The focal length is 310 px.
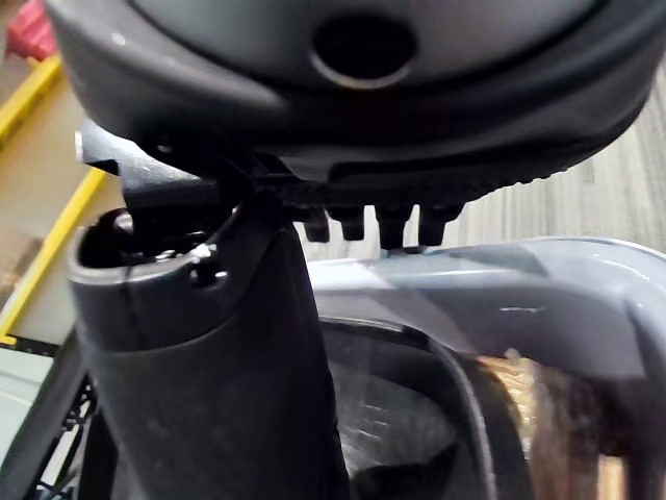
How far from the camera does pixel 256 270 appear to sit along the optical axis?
57 millimetres

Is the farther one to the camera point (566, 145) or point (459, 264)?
point (459, 264)

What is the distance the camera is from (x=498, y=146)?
0.188ft

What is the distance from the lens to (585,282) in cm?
9.8

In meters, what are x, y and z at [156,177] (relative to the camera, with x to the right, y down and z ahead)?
(-0.034, -0.014, 0.058)

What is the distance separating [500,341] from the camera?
0.12 metres

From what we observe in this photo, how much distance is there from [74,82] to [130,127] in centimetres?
1.1

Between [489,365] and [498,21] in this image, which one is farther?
[489,365]

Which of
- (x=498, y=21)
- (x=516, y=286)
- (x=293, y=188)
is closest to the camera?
(x=498, y=21)

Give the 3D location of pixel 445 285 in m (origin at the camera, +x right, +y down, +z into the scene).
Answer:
(0.039, 0.011, 0.114)

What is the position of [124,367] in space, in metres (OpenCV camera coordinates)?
(-0.034, 0.018, 0.049)

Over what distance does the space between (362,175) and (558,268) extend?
0.08m

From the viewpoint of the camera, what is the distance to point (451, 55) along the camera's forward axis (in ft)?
0.15

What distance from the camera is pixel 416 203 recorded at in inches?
2.96

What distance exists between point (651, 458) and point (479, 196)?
10.5 centimetres

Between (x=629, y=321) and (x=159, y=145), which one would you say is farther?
(x=629, y=321)

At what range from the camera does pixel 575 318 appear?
0.10 metres

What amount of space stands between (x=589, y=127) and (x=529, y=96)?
0.67 inches

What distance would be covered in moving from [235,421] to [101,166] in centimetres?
5.6

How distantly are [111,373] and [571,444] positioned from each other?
0.13 m

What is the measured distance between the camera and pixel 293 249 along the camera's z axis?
6.8 centimetres

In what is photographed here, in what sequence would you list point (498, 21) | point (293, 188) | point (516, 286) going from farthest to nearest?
point (516, 286) > point (293, 188) > point (498, 21)

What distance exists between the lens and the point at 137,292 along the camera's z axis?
4.5 centimetres
